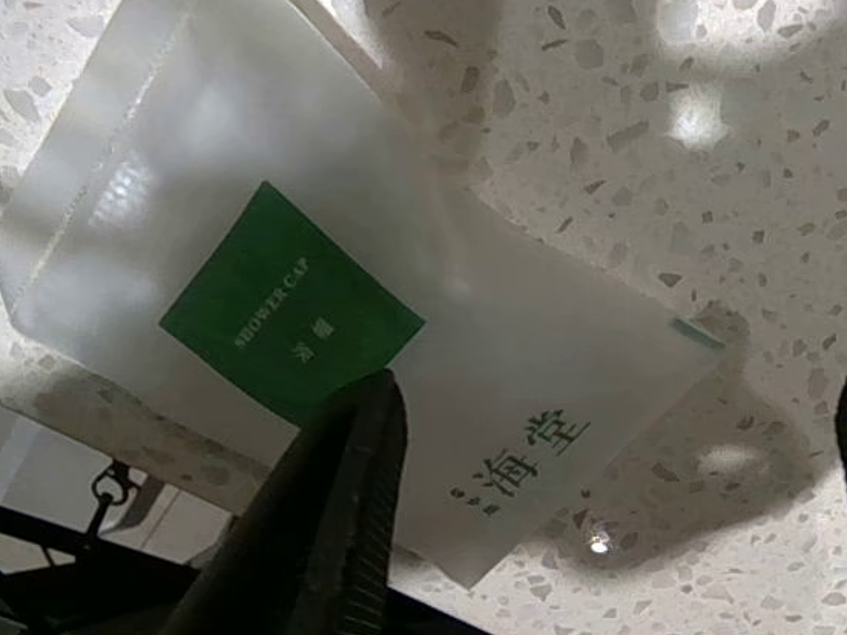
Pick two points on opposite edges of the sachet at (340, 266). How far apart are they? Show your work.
Physical size ~ 9.3 cm
Endpoints: (67, 103), (629, 439)
Size in pixels = sqrt((629 - 67)**2 + (439 - 103)**2) = 655 px
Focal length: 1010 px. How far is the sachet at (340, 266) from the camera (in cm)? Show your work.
Distance = focal length * physical size / size in pixels = 1010 * 9.3 / 655 = 14.3 cm
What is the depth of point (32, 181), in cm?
13.8
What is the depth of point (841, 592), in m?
0.207
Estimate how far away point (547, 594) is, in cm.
20.2
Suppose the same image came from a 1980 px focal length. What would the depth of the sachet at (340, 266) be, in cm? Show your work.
Distance = focal length * physical size / size in pixels = 1980 * 9.3 / 655 = 28.1 cm
